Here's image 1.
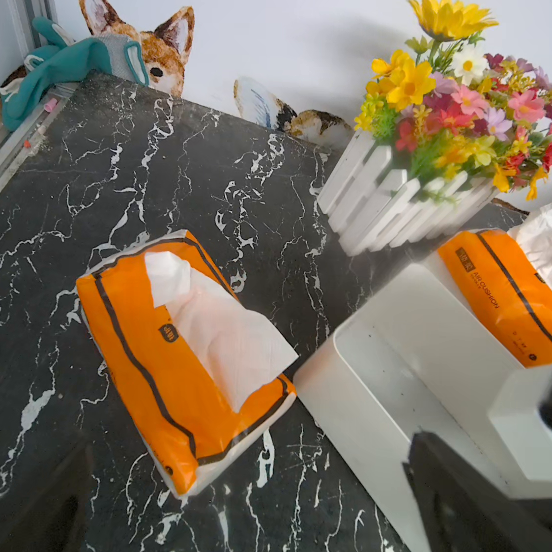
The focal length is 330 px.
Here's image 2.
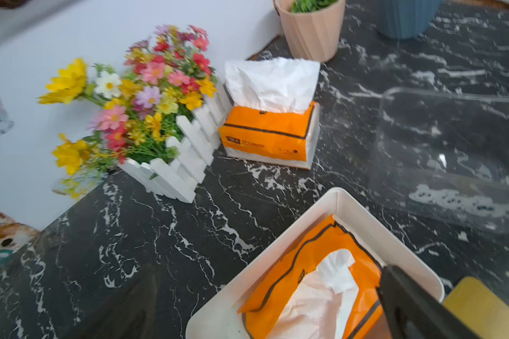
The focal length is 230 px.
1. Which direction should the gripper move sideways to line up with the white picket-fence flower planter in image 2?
Left.
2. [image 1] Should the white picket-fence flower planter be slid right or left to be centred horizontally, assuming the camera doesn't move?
Left.
